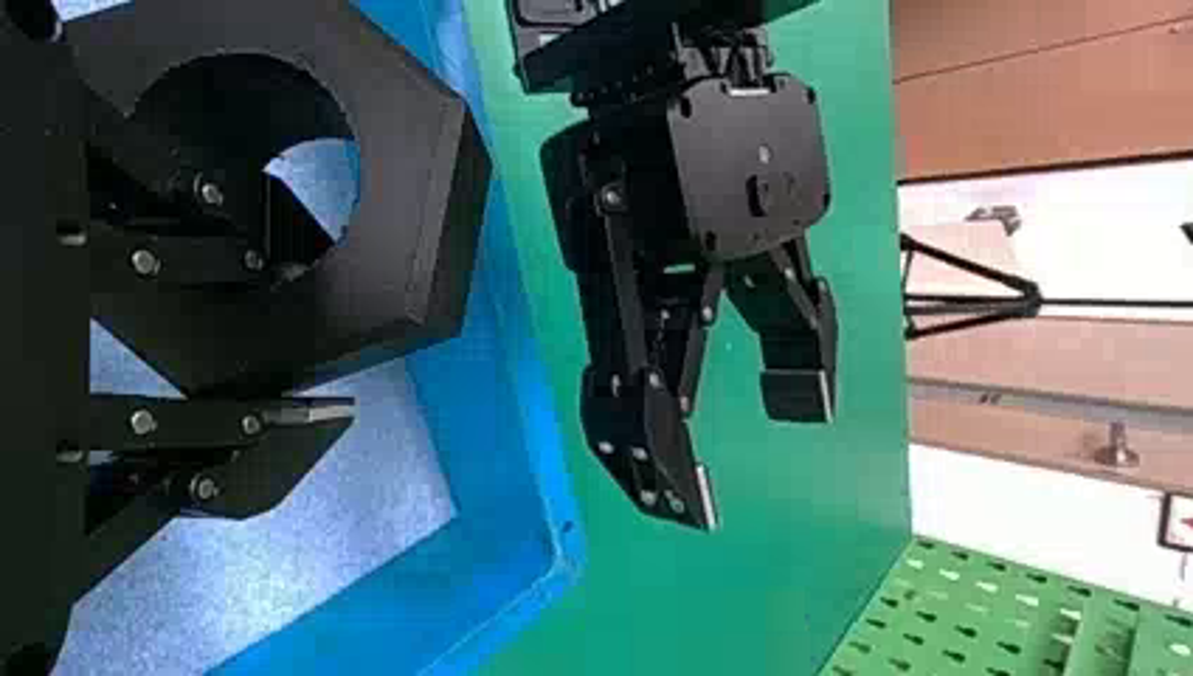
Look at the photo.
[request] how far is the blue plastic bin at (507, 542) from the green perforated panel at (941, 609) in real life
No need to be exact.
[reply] ~78 cm
